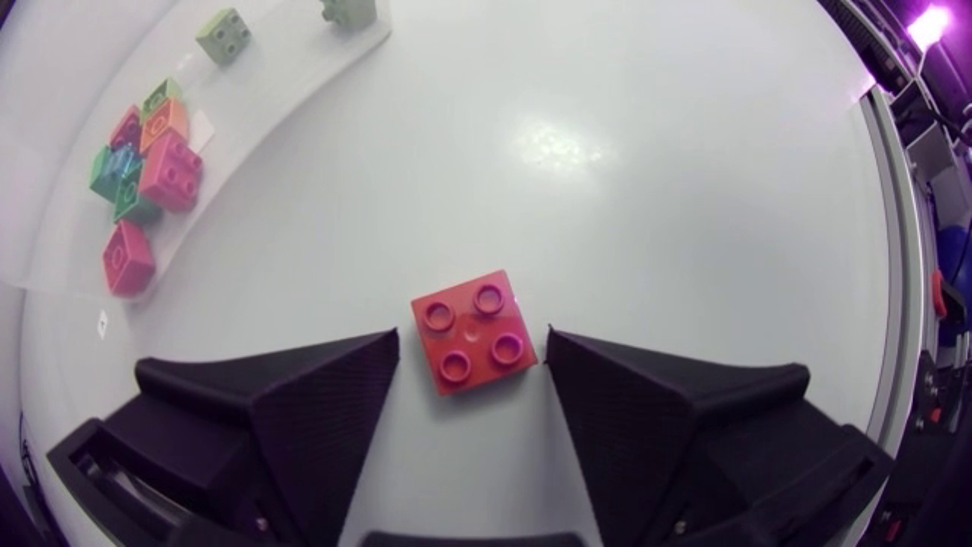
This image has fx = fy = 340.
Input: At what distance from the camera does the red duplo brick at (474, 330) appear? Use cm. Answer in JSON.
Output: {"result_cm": 10.3}
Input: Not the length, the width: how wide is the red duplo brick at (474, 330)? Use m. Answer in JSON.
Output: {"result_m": 0.032}
